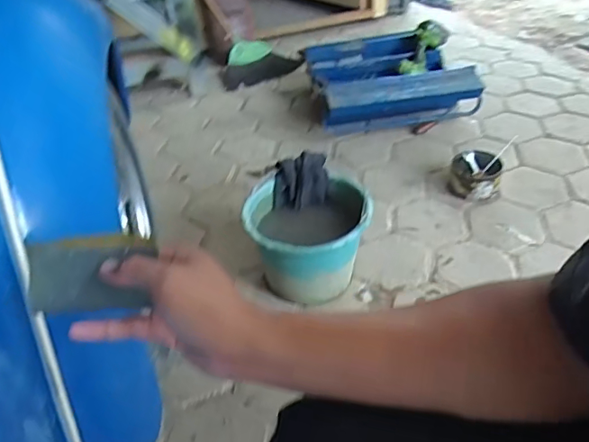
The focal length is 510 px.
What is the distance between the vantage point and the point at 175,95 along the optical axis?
221.6 centimetres

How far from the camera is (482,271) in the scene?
48.28 inches

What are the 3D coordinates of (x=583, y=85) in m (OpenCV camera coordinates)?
(1.111, -0.524, 1.912)

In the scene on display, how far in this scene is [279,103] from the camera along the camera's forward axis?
199.9cm

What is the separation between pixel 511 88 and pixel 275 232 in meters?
1.174

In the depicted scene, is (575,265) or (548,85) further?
(548,85)

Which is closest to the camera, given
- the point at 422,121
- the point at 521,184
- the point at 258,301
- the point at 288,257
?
the point at 288,257

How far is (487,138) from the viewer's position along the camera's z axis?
1685 mm

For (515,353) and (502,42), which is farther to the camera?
(502,42)

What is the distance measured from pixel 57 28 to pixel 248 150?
1.160 meters

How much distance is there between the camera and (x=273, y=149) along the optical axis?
185.6 cm

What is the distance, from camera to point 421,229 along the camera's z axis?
1.361 m

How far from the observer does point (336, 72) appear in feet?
6.274

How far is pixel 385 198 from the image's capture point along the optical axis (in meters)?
1.494

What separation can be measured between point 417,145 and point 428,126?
0.341 feet

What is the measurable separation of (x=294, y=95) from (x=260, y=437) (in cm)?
141.6

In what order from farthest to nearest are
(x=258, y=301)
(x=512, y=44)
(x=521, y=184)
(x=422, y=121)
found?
(x=512, y=44)
(x=422, y=121)
(x=521, y=184)
(x=258, y=301)

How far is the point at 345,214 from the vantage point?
1.279m

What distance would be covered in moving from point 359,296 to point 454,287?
226 mm

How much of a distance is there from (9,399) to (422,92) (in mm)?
1487

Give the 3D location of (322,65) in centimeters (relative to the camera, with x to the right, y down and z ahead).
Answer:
(10.9, -60.0, 193.7)

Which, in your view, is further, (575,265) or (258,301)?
(258,301)

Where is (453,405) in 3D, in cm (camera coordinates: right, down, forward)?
(11.8, 13.7, 37.8)
